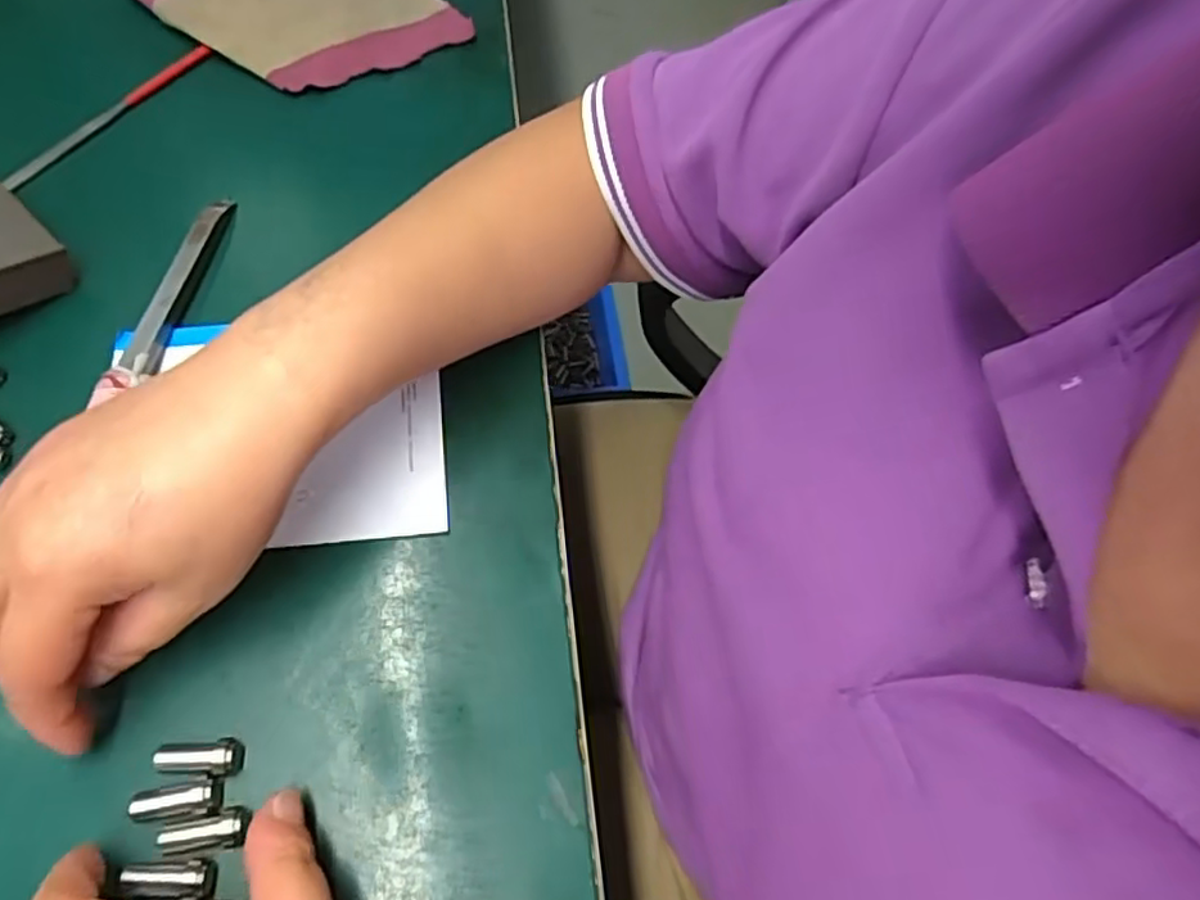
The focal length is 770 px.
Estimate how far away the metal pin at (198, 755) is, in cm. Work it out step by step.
Edge pixels: (152, 762), (244, 756)
Real span: about 3.1 cm
Apparent span = sqrt((244 - 152)^2 + (762 - 756)^2) = 92 px
Depth = focal length * real span / apparent span = 770 * 3.1 / 92 = 25.9 cm
